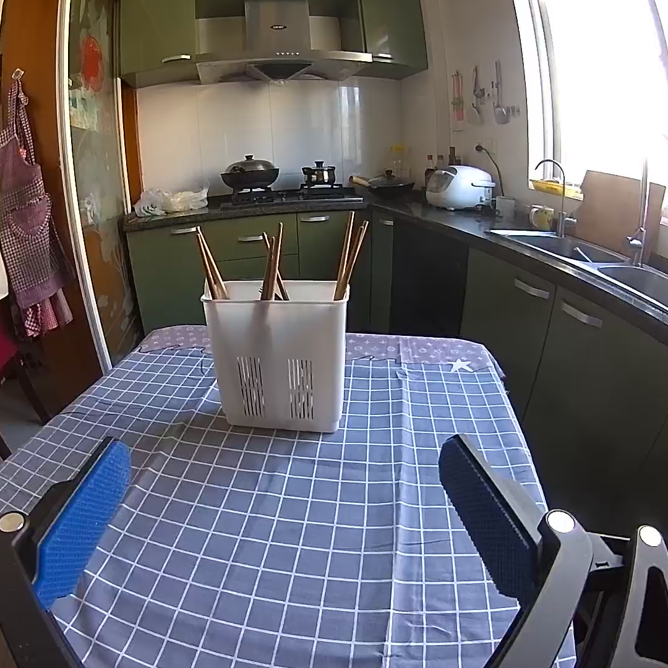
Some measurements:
- How broad is the white utensil holder?
1) 0.030 m
2) 0.063 m
3) 0.134 m
- 3
- What's the depth to the chopstick at x=339, y=291?
1) 0.124 m
2) 0.650 m
3) 0.374 m
4) 0.215 m
- 3
- Say the depth of the white utensil holder.
1) 0.528 m
2) 0.375 m
- 2
